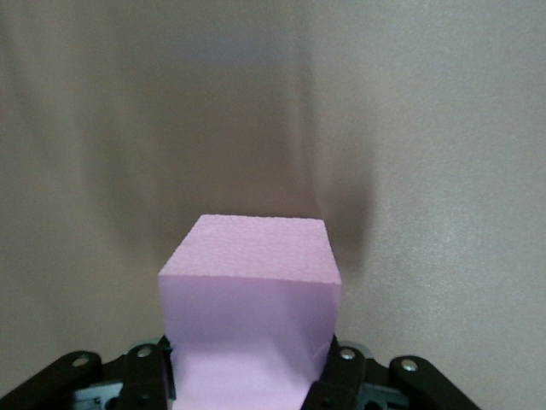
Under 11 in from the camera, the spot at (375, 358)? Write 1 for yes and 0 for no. 1
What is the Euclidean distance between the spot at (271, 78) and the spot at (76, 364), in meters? 0.131 m
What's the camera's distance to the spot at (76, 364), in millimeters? 104 mm
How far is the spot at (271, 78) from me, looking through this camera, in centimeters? 14.7 cm
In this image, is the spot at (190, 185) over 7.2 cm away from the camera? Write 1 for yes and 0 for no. 1
